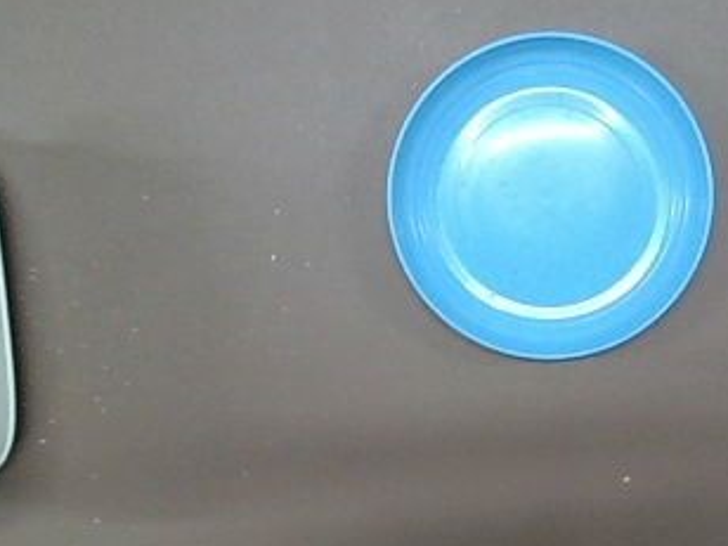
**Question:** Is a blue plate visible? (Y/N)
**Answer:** Y

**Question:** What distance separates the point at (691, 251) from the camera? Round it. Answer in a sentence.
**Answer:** The distance between the lens and the point at (691, 251) is 54 cm.

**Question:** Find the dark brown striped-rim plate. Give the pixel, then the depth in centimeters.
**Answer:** This photo doesn't show any dark brown striped-rim plate.

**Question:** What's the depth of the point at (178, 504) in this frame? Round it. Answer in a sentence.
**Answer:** From the viewpoint of this photo, the point at (178, 504) is 62 cm away.

